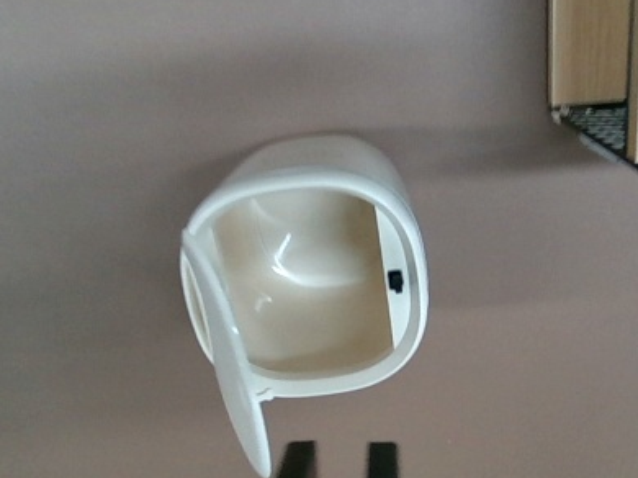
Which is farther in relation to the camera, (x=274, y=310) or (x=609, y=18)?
(x=274, y=310)

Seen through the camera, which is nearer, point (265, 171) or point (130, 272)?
point (265, 171)

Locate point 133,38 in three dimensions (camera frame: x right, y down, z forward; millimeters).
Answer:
(-124, -136, 441)

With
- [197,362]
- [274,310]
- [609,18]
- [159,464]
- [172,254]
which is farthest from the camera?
[159,464]

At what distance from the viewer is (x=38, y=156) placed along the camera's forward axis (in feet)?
1.56

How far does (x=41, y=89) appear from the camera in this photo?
459 mm

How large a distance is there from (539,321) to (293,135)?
244 millimetres

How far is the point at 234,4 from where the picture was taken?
16.83 inches

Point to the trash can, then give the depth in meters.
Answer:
[321, 179], 0.325 meters

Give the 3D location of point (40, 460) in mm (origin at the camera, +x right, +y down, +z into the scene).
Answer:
(-244, 195, 578)

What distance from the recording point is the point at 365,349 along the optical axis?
0.39m

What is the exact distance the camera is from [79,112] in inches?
18.20

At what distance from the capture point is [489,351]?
1.666ft

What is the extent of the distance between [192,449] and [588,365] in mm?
349

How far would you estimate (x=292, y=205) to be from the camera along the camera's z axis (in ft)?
1.53

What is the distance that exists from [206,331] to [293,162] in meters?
0.11

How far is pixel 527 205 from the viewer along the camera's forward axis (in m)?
0.46

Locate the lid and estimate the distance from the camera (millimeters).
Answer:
(229, 380), 334 millimeters

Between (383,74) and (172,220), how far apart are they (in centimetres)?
19.0
